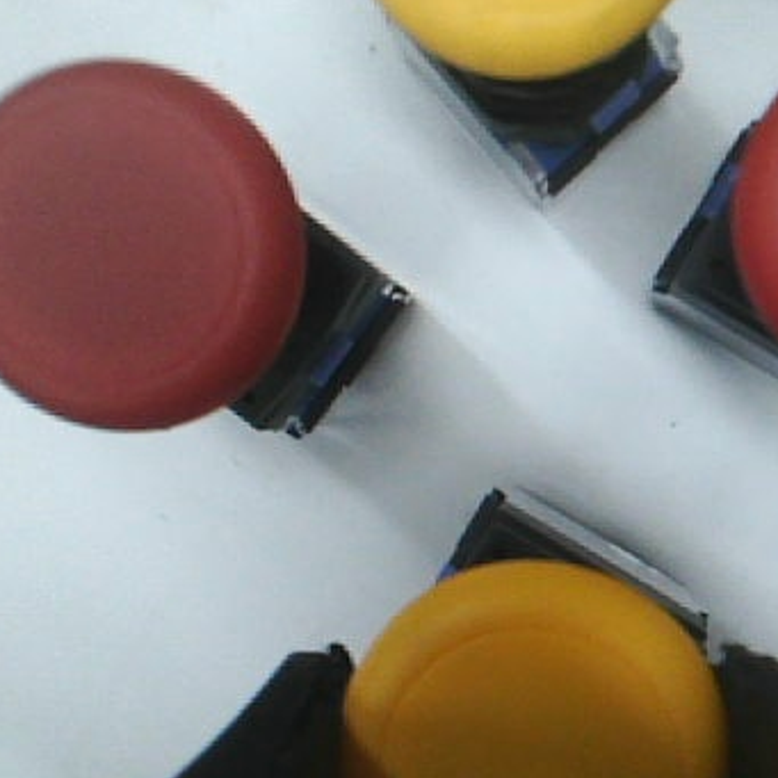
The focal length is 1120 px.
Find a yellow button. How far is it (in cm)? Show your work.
Position in the image: (537, 751)
Edges: (345, 762), (724, 762)
Apparent span = 724 - 345 = 379 px
Physical span ≈ 3.8 cm
Distance = focal length · physical span / apparent span = 1120 · 3.8 / 379 = 11.2 cm
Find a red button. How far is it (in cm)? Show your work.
Position in the image: (122, 238)
Edges: (122, 62), (122, 427)
Apparent span = 427 - 62 = 365 px
Physical span ≈ 3.7 cm
Distance = focal length · physical span / apparent span = 1120 · 3.7 / 365 = 11.4 cm
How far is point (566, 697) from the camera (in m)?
0.110
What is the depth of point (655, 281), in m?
0.174
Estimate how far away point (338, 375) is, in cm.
16.8
